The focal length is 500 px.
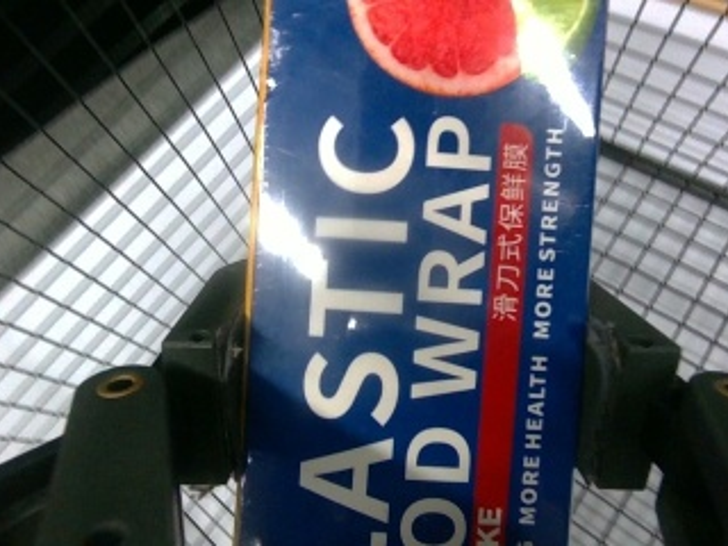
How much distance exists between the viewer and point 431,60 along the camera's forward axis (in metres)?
0.062

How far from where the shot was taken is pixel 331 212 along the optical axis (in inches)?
2.49

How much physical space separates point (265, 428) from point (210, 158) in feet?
0.756

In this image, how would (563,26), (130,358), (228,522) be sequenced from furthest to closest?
(130,358), (228,522), (563,26)

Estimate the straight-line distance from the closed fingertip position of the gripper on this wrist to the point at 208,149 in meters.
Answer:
0.198

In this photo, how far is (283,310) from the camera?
0.064 metres

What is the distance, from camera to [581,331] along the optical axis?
67 millimetres

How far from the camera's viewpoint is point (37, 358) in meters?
0.235

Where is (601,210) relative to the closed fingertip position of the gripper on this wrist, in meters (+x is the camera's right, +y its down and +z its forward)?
(0.104, -0.035, 0.117)

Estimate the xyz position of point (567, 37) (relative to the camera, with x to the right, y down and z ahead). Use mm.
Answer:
(25, -29, 62)

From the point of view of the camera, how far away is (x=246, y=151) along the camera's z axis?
10.50 inches

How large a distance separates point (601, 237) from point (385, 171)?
7.55 inches

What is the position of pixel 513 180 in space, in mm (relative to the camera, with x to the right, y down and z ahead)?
(19, -12, 63)

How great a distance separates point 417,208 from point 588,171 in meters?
0.022

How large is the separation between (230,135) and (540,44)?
236mm

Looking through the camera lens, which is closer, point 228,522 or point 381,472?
point 381,472

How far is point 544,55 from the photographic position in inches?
2.45

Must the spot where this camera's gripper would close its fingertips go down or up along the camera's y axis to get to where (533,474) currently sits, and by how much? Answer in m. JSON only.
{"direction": "down", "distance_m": 0.021}

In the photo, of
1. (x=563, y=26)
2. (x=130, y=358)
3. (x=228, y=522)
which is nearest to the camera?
(x=563, y=26)

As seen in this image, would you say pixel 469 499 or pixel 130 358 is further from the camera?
pixel 130 358

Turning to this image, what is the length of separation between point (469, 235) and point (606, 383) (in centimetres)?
2.6

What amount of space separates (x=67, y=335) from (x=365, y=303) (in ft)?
0.750

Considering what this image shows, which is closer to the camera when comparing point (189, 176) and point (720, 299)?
point (720, 299)

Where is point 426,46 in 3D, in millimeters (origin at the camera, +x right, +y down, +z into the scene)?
(8, -28, 62)

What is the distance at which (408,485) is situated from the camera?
0.221 feet

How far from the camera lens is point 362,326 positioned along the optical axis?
6.5 centimetres

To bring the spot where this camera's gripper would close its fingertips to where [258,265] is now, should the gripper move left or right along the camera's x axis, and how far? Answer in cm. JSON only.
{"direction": "left", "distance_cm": 1.8}
